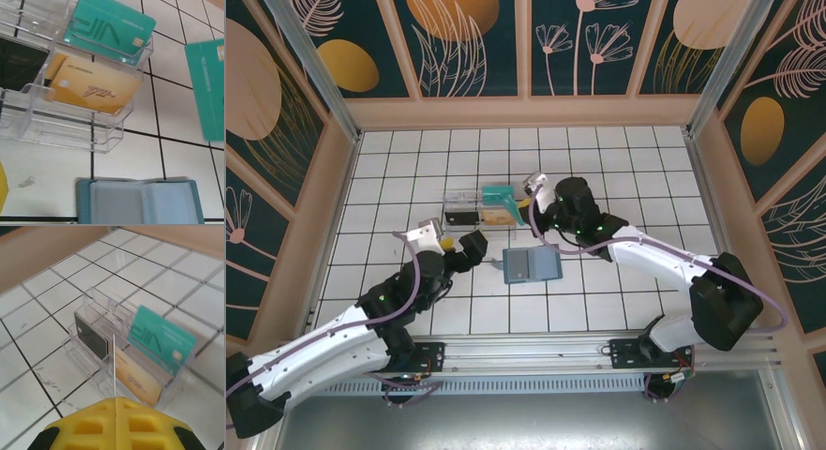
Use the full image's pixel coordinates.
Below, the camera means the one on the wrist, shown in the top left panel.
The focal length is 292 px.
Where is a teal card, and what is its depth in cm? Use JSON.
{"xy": [113, 29], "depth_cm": 29.4}
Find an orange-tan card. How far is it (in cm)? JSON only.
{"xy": [94, 89], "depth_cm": 29.1}
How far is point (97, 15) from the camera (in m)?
0.281
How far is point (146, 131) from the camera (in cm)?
37.6
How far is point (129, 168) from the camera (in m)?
0.331
